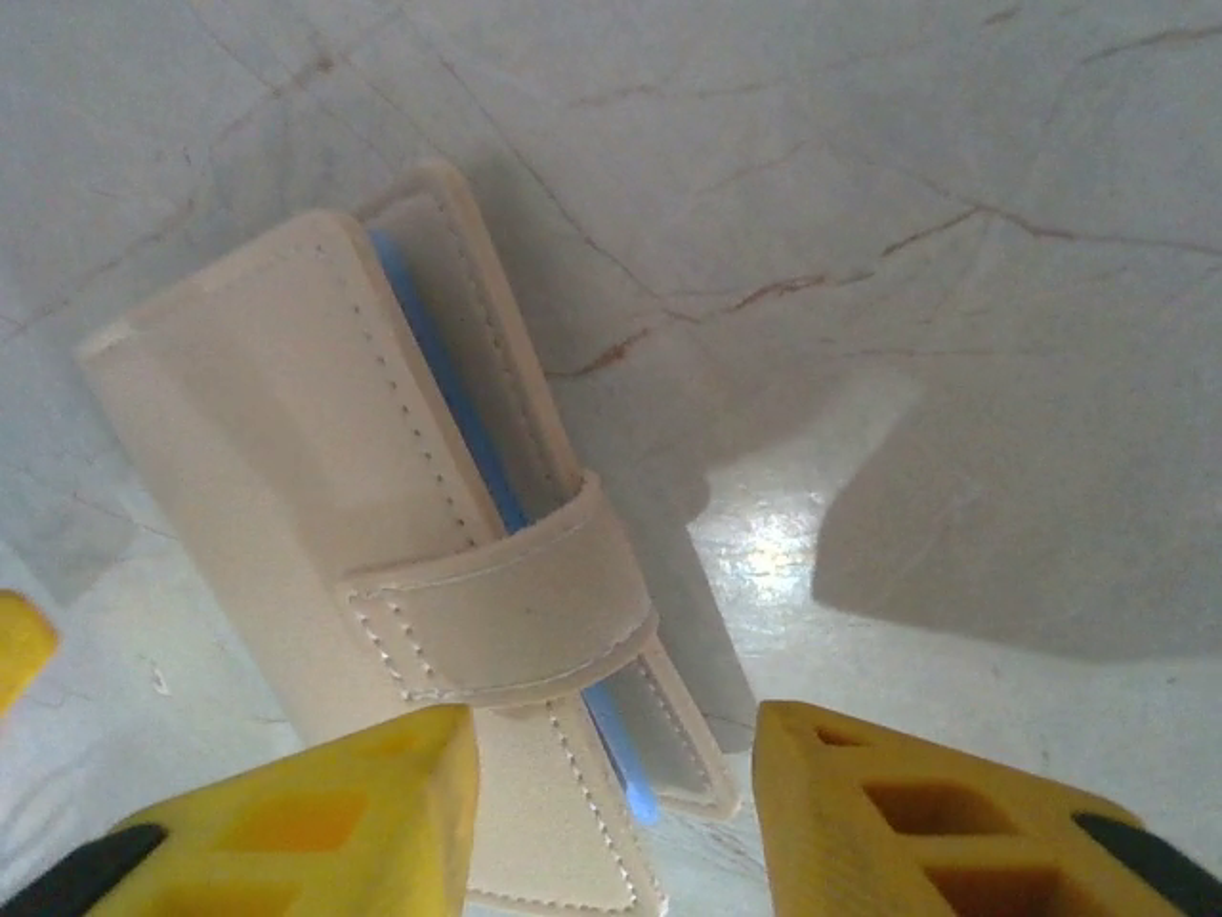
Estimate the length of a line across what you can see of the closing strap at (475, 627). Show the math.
True size ≈ 3.6 cm
Edges: (388, 666), (635, 558)
Apparent size = √((635 - 388)² + (666 - 558)²) = 270 px
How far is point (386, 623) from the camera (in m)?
0.096
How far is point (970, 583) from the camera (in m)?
0.095
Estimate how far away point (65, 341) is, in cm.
14.4
